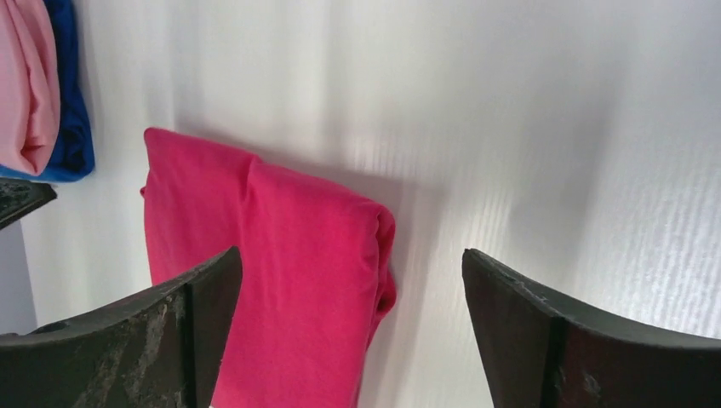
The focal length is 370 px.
**Which one's nearer, the point at column 456, row 85 or the point at column 666, row 270?
A) the point at column 666, row 270 B) the point at column 456, row 85**
A)

**Which one's nearer, the point at column 607, row 54 or the point at column 266, row 48?
A) the point at column 607, row 54 B) the point at column 266, row 48**
A)

**How long would a straight line from the point at column 666, row 270 to the point at column 330, row 27 be?
A) 0.210 meters B) 0.142 meters**
A)

**distance from camera to the point at column 330, row 27?
A) 0.104 meters B) 0.465 meters C) 0.980 meters D) 0.220 meters**
D)

**Straight-line distance, the point at column 607, row 54 to the point at column 286, row 269?
A) 0.910 meters B) 0.197 meters C) 0.423 meters**
B)

**distance camera the point at column 286, row 269
A) 0.229 meters B) 0.326 meters C) 0.160 meters**
A)

**So how far away from us is the point at column 286, row 43 in this picture?
A) 0.144 meters B) 0.240 meters C) 0.052 meters D) 0.086 meters**
B)

